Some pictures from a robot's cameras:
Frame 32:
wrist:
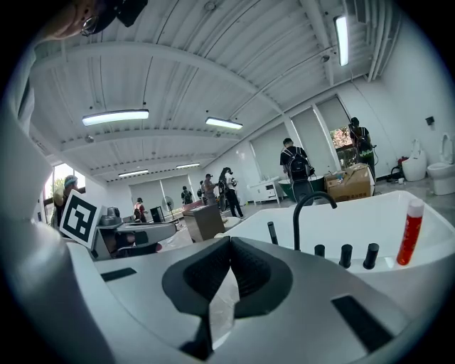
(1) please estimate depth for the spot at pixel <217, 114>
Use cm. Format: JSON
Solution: {"result_cm": 383}
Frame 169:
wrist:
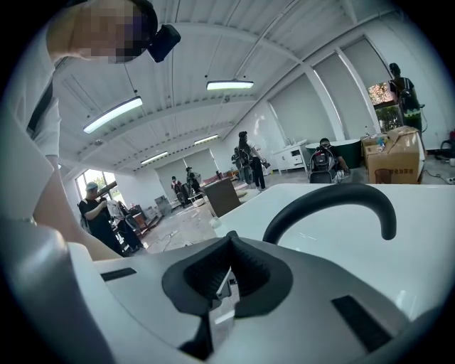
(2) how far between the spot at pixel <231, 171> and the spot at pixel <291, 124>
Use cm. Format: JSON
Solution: {"result_cm": 436}
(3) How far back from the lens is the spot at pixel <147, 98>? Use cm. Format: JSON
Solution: {"result_cm": 233}
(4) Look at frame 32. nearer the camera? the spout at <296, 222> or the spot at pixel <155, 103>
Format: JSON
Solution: {"result": "spout at <296, 222>"}
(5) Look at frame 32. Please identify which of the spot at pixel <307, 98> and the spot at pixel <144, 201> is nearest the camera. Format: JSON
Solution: {"result": "spot at pixel <307, 98>"}
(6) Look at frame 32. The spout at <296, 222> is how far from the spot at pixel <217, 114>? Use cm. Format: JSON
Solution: {"result_cm": 451}
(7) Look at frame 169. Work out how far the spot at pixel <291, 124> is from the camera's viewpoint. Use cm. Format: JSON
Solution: {"result_cm": 416}
